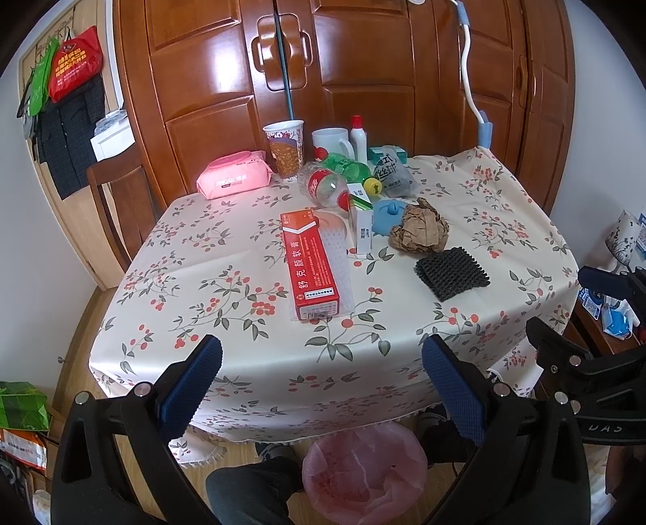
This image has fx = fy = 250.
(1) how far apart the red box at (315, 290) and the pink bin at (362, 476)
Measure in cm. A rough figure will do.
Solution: 74 cm.
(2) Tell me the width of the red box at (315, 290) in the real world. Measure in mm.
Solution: 41 mm.
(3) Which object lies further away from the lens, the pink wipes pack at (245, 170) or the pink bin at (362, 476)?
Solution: The pink bin.
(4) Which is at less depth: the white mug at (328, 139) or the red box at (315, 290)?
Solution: The red box.
